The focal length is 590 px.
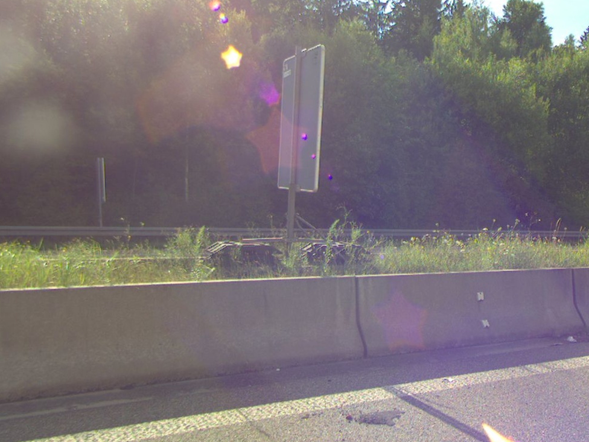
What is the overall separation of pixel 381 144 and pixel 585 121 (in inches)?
658

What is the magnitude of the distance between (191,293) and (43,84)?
2200cm

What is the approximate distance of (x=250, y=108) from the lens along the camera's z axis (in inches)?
1074

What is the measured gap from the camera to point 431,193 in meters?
33.3

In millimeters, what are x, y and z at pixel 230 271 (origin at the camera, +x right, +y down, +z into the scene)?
(-673, 514, 6475)

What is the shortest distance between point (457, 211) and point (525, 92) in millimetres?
8170

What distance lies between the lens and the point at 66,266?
5.59 metres

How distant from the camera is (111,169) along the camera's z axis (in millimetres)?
29802

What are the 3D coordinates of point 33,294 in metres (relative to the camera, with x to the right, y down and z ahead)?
(-2.17, 0.59, 5.27)

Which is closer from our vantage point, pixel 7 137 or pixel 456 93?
pixel 7 137

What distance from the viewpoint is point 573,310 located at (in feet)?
25.7

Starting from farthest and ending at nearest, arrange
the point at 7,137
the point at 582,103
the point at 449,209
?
the point at 582,103
the point at 449,209
the point at 7,137

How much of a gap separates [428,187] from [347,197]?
230 inches

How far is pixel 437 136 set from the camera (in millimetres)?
33143

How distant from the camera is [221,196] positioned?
30327 mm

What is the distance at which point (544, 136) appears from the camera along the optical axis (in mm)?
39298

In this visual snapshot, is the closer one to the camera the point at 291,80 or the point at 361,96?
the point at 291,80

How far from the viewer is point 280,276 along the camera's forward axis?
620 centimetres

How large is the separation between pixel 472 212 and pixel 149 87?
64.9 ft

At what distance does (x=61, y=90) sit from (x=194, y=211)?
7.76m

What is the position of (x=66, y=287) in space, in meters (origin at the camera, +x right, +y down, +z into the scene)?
(-1.94, 0.54, 5.35)

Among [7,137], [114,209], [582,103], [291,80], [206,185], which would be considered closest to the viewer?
[291,80]
